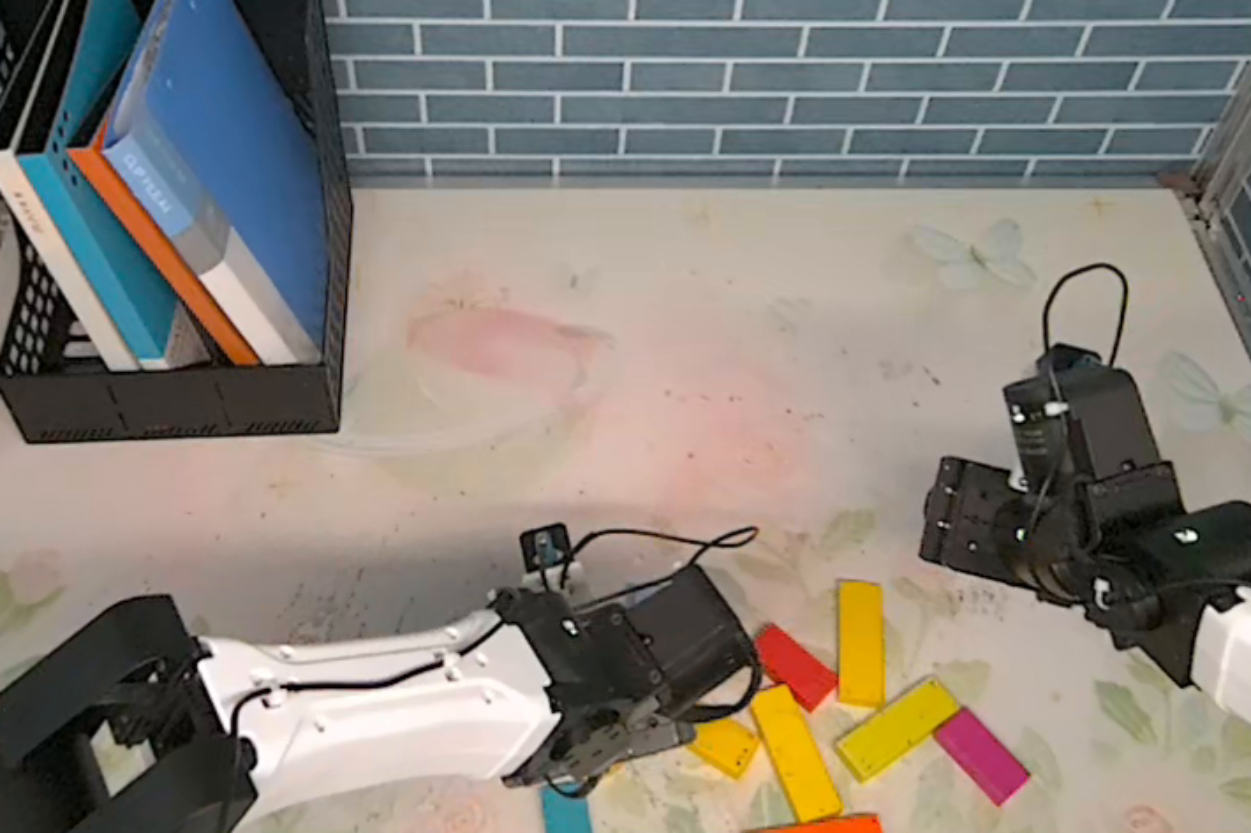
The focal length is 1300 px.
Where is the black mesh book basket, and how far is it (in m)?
(66, 384), 0.996 m
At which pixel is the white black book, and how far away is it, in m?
(85, 305), 0.933 m
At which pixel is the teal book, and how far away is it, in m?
(104, 258), 0.893 m
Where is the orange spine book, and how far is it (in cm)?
(192, 298), 94.9 cm
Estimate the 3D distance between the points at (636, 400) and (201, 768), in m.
0.672
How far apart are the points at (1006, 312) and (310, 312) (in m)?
0.610
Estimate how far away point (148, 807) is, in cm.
44.6
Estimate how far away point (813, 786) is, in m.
0.872
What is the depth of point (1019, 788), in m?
0.875
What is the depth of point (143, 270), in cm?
92.4
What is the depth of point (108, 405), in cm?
101.2
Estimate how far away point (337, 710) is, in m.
0.514
